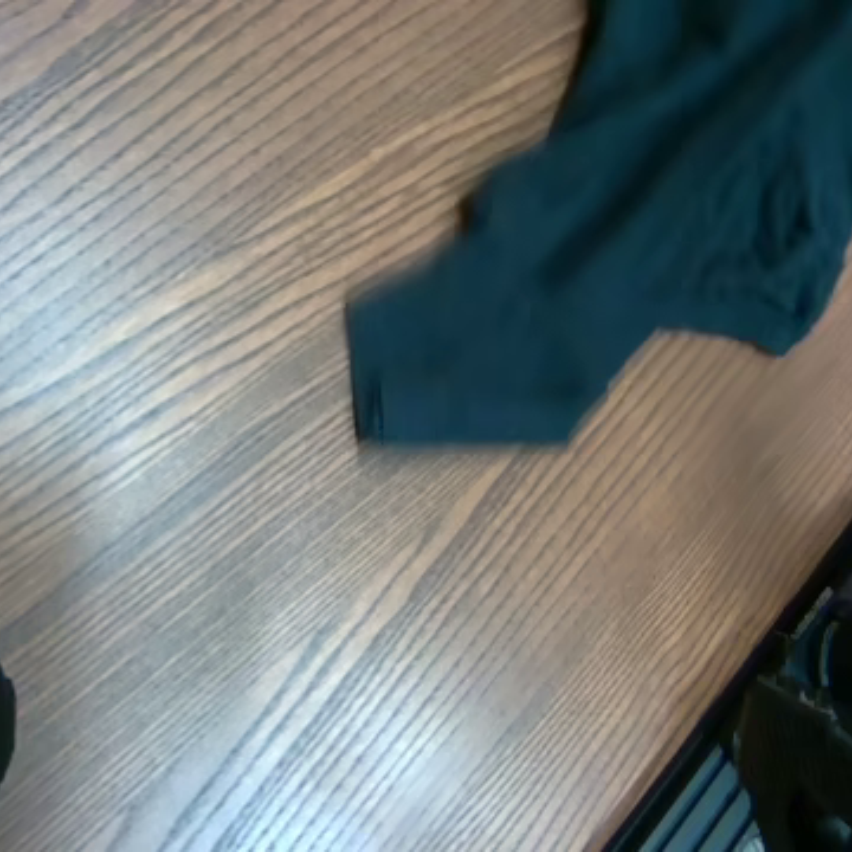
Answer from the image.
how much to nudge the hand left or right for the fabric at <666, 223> right 167 millimetres
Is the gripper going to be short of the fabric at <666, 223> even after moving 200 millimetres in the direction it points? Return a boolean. true
